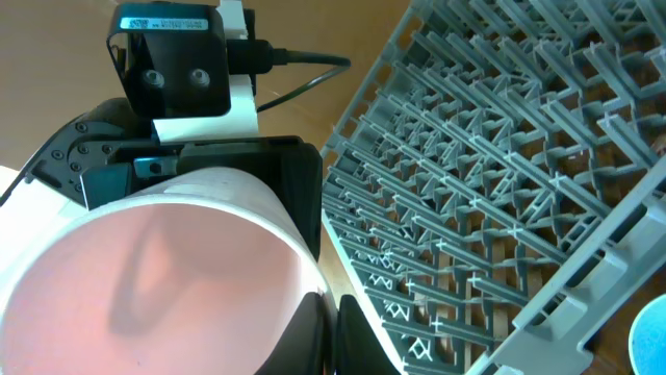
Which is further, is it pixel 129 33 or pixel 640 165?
pixel 640 165

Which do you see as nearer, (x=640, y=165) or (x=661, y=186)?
(x=661, y=186)

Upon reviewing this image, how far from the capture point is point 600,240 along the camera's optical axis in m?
0.216

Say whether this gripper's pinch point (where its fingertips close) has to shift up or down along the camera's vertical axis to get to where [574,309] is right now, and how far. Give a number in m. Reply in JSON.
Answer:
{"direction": "down", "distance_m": 0.057}

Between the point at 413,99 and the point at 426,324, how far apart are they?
377 mm

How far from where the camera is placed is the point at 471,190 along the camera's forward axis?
425 millimetres

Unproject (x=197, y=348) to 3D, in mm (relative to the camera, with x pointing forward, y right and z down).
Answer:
(118, -47, 57)

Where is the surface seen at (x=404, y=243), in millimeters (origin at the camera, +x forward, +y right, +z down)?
(485, 106, 81)

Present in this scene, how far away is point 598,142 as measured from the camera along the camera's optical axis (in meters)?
0.324

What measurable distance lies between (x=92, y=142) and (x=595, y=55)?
39.8cm

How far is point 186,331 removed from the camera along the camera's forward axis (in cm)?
11.9

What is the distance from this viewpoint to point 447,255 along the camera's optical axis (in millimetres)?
436

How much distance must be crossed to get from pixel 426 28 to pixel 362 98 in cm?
16.2

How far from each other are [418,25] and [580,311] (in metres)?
0.519

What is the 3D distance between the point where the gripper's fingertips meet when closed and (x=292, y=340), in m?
0.030

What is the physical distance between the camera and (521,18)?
0.428 metres

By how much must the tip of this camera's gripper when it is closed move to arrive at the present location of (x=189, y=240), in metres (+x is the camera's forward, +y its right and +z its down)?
(0.027, -0.050, -0.016)

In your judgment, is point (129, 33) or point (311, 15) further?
point (311, 15)

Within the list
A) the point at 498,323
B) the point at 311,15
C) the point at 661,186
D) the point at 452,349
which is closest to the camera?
the point at 661,186

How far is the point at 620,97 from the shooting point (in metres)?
0.317

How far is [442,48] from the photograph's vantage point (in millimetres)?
544

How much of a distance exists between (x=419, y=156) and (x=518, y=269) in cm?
19.4

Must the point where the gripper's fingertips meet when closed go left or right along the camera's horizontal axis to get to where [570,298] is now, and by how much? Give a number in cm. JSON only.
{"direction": "right", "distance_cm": 17.7}

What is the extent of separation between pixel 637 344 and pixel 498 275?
0.171 metres

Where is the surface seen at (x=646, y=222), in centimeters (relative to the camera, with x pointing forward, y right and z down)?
(22.9, 21.7, 2.4)

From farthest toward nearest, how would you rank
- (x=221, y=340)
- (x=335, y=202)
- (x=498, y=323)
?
(x=335, y=202), (x=498, y=323), (x=221, y=340)

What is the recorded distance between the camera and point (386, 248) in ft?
1.723
